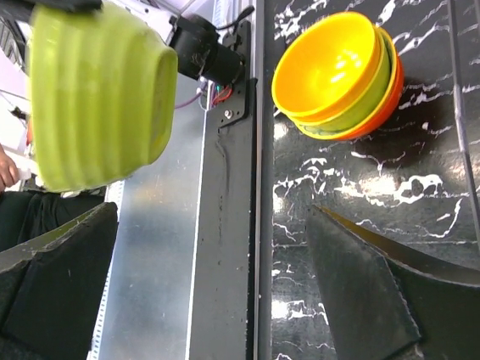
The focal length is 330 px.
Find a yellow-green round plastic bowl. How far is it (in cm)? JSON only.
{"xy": [102, 70], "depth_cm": 13.8}
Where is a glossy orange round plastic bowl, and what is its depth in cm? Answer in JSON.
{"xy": [326, 69], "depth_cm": 34.8}
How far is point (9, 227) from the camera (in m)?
1.047
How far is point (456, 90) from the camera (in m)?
0.310
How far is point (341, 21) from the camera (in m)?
0.321
